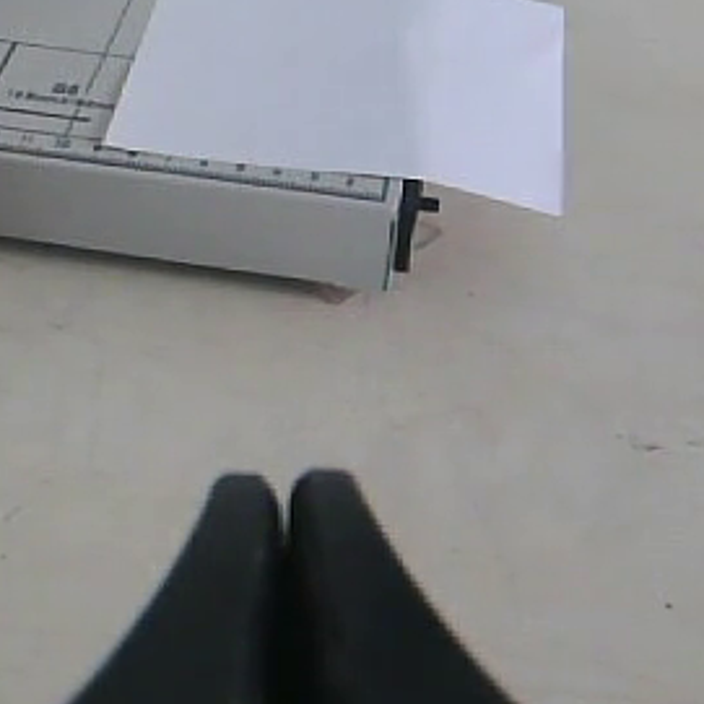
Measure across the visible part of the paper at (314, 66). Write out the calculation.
Physical size ≈ 12.9 cm
Edge pixels: (143, 40), (562, 104)
Size in pixels = √((562 − 143)² + (104 − 40)²) = 424 px
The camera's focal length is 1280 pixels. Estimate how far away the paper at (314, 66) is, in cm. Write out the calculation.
Depth = focal length × physical size / size in pixels = 1280 × 12.9 / 424 = 38.9 cm
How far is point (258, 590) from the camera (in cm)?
9.3
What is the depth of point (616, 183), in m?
0.407
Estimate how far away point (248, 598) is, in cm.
9.2
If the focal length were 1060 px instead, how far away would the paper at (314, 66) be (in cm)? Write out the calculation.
Depth = focal length × physical size / size in pixels = 1060 × 12.9 / 424 = 32.2 cm
